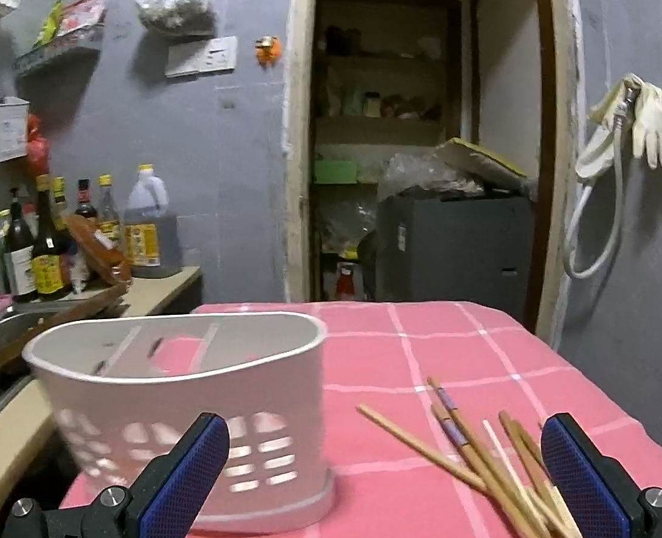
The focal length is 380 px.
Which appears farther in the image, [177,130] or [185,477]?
[177,130]

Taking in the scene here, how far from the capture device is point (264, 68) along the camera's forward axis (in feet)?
2.479

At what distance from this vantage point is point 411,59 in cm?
188.1

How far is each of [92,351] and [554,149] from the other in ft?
3.525

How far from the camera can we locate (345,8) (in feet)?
5.987

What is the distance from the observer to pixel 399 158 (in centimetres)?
133.7

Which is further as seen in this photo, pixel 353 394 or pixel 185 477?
pixel 353 394

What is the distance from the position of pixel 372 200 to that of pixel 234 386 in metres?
1.920

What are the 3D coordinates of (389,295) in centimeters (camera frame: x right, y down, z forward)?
(24.6, 11.2, 156.3)

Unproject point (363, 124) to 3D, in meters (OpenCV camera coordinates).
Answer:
(0.167, -0.826, 2.021)

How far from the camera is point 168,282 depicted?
2.420 ft

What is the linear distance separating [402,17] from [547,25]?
4.322 ft

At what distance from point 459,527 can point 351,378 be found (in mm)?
193

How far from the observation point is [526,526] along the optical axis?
164 mm

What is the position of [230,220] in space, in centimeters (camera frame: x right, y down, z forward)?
(-23.3, -11.5, 84.0)

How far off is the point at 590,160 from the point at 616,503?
91.1 cm

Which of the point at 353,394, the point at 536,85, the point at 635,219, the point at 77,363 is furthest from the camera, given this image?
the point at 536,85

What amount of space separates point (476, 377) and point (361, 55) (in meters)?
2.047

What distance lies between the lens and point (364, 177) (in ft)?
6.691

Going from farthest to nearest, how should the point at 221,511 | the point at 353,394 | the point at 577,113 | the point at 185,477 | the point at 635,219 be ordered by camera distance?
the point at 577,113, the point at 635,219, the point at 353,394, the point at 221,511, the point at 185,477

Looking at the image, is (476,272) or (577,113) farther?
(476,272)

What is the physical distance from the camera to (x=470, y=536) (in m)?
0.175

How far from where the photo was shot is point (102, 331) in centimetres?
21.3
